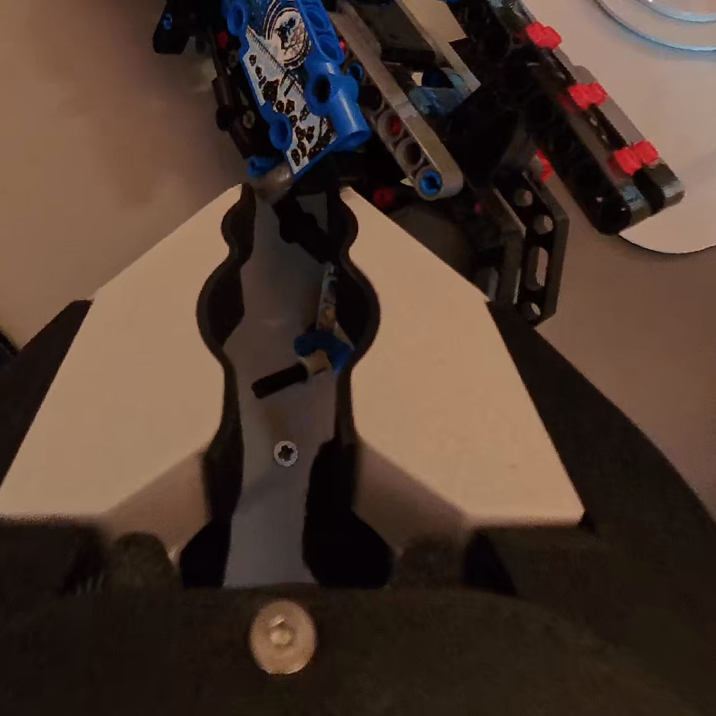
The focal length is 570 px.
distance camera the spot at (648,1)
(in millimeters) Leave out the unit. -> 220
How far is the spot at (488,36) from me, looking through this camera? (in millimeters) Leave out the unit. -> 110
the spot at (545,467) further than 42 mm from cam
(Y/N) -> Y.
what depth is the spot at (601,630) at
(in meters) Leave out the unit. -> 0.063
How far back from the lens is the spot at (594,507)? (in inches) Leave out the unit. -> 2.9
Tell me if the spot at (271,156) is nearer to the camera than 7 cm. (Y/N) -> N.
